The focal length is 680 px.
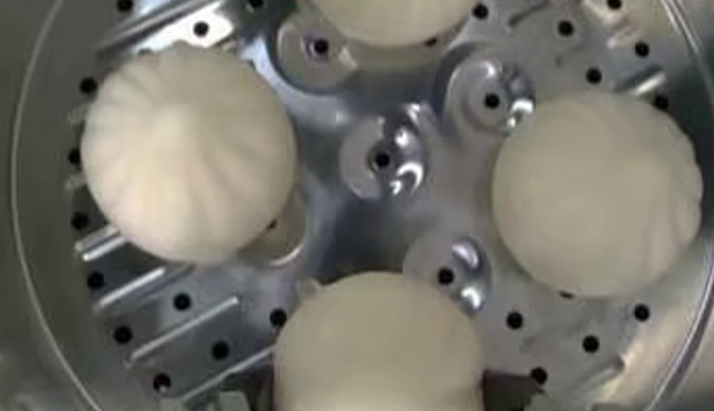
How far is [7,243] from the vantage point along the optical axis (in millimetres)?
236

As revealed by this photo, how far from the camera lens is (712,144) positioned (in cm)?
27.0

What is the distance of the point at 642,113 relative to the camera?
233 millimetres

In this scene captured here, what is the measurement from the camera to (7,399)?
18.7 centimetres

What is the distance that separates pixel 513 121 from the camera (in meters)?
0.278

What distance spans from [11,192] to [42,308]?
4.4 cm

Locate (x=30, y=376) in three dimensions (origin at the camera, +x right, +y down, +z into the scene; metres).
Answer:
(-0.105, 0.055, 0.214)

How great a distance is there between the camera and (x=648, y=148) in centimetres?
22.5

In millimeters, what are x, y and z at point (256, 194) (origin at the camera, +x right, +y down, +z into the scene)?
(-36, -4, 240)

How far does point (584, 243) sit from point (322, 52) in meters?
0.127

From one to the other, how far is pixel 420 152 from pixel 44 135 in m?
0.146

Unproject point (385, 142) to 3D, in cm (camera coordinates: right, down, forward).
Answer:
(1.1, -2.5, 27.5)

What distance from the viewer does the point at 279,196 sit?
0.249m

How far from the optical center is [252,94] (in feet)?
0.798

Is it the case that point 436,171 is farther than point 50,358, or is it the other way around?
point 436,171

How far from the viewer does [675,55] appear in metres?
0.277

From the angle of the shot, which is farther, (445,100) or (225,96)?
(445,100)

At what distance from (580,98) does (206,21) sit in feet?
0.488

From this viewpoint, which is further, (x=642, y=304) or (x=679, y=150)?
(x=642, y=304)

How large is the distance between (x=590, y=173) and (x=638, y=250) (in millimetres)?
31

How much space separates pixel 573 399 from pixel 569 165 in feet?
0.313
